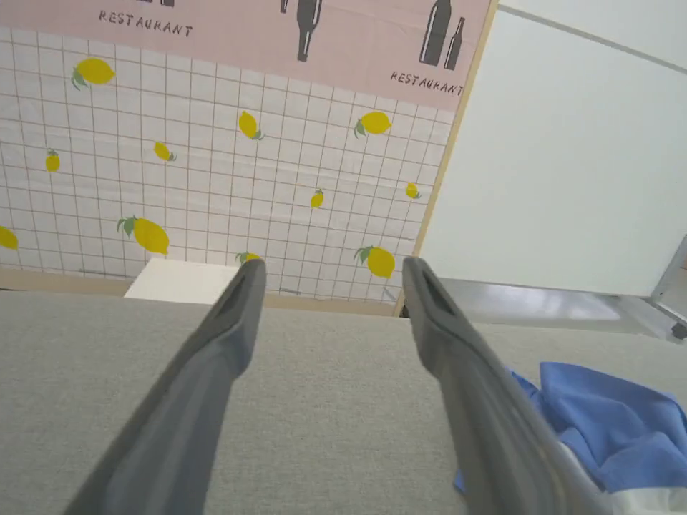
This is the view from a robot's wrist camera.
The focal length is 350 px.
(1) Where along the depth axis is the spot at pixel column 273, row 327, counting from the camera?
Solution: 38.3 centimetres
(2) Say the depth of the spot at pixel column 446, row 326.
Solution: 8.0 centimetres
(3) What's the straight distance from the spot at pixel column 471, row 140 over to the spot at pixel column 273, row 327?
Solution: 90.6 centimetres
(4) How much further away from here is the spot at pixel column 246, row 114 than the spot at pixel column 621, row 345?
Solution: 20.9 centimetres
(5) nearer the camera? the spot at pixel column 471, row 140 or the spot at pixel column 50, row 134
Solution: the spot at pixel column 50, row 134
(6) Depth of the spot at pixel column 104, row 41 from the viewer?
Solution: 62.2 centimetres
